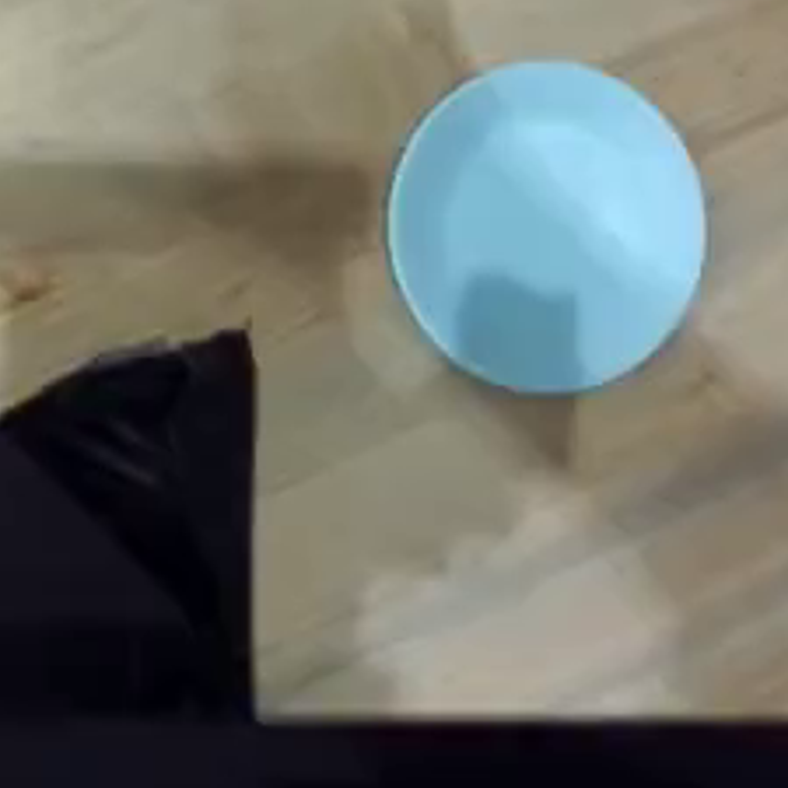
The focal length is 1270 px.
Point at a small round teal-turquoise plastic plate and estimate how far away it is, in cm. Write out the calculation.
Position in the image: (551, 236)
Endpoints: (548, 64), (548, 390)
Size in pixels = 390 - 64 = 326 px
Actual size ≈ 11.3 cm
Depth = focal length * actual size / size in pixels = 1270 * 11.3 / 326 = 44.0 cm
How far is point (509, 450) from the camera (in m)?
0.44
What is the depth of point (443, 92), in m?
0.44
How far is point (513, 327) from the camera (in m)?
0.44
